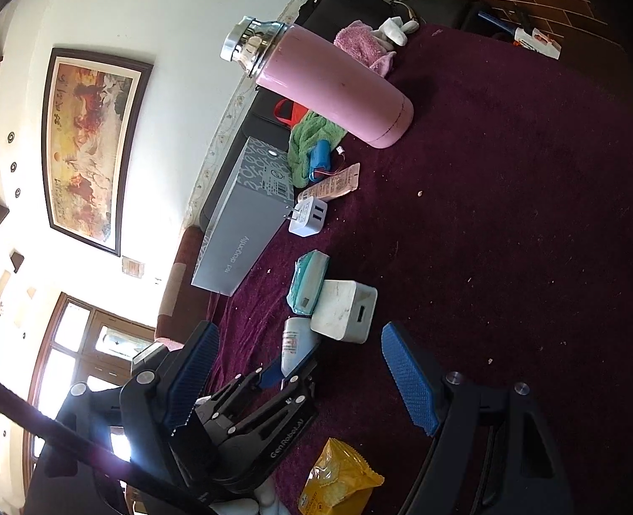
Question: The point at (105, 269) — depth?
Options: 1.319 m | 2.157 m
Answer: 2.157 m

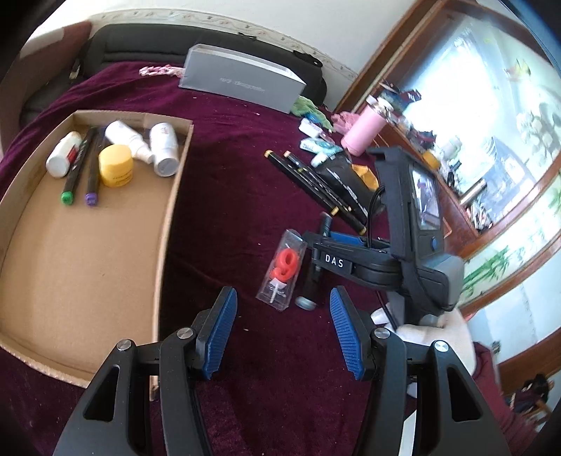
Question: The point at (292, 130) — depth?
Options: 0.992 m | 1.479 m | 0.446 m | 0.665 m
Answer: 0.446 m

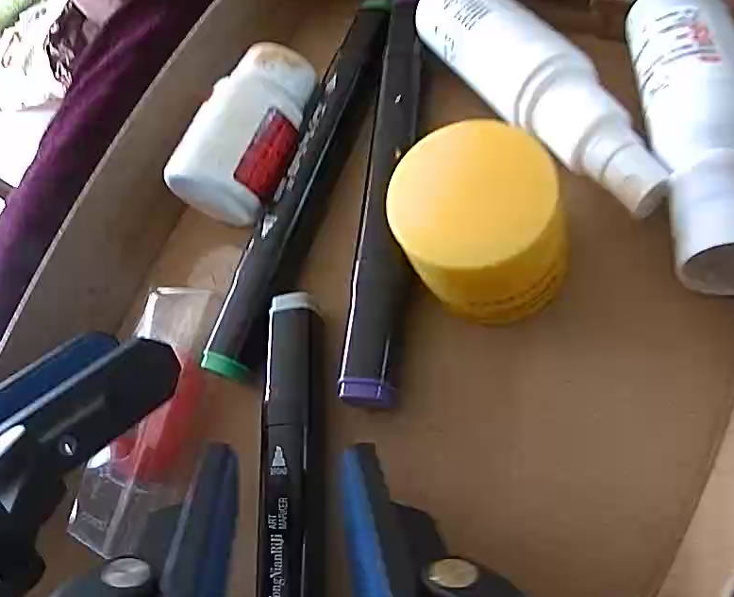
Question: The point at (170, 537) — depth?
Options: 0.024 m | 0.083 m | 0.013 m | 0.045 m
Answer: 0.083 m

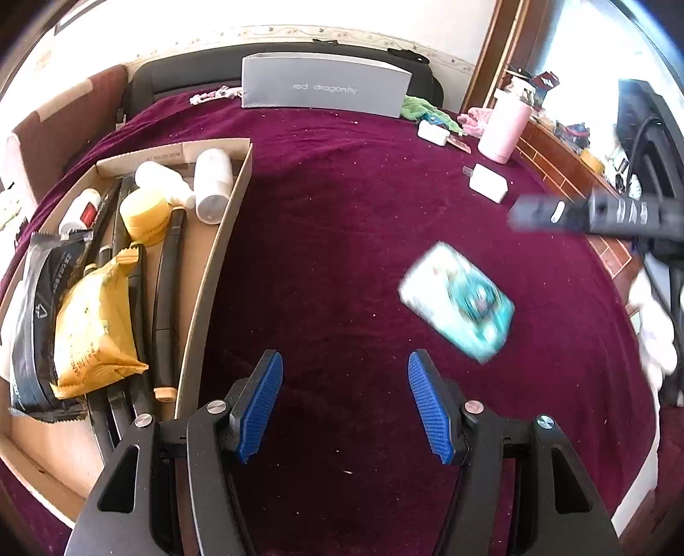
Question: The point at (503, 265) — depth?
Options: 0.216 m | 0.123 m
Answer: 0.216 m

